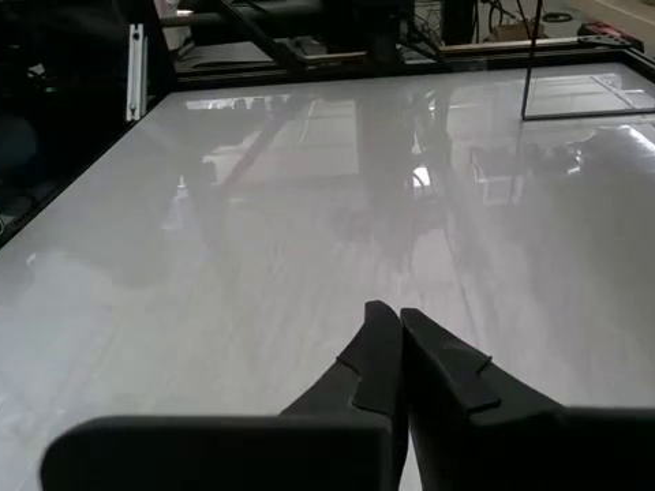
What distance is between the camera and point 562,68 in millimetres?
662

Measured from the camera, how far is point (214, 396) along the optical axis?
0.880ft

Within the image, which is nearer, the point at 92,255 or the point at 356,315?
the point at 356,315

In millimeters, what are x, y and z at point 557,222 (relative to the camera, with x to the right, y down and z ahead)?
(196, -19, 359)

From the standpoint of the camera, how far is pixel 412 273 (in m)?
0.332

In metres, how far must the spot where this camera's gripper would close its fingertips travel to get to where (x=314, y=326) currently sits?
0.199

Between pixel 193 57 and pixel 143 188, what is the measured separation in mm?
480

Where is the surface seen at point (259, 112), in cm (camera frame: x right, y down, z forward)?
(-9.6, -19.1, 63.6)

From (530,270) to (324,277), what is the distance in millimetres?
156

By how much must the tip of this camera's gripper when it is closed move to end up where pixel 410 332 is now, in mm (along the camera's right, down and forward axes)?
(-1, -2, -21)

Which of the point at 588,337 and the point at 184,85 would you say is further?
the point at 184,85

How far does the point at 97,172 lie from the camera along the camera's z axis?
535mm

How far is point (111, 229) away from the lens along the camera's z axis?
43.1 cm

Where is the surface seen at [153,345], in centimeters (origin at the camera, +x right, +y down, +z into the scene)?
(-11.8, 6.9, 30.6)

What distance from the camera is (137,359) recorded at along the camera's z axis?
29.8 cm

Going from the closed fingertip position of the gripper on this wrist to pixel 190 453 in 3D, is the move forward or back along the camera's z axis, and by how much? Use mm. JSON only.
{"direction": "back", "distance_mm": 73}

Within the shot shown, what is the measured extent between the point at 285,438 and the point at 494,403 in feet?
0.119

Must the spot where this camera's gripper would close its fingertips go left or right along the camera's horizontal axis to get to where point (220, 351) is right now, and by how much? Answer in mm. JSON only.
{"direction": "left", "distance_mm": 88}

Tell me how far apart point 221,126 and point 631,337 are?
535 mm

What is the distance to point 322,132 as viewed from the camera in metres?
0.558

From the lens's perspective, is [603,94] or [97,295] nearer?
[97,295]

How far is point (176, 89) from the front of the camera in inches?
30.28

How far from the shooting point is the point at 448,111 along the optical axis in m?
0.572

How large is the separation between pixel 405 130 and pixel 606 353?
36.1 cm

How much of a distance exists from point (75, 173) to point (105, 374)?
33.6 cm

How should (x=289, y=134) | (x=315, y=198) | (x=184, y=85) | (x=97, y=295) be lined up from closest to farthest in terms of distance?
(x=97, y=295)
(x=315, y=198)
(x=289, y=134)
(x=184, y=85)

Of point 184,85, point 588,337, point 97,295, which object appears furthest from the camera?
point 184,85
